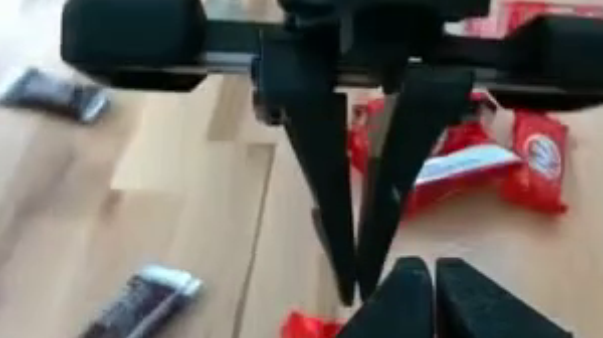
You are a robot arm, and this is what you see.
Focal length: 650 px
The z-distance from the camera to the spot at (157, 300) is 0.305m.
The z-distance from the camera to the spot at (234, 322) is 0.304m.
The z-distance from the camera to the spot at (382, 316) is 0.080m.
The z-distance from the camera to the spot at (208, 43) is 0.222m.
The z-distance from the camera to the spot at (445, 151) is 0.357m.
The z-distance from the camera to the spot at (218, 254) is 0.334m.
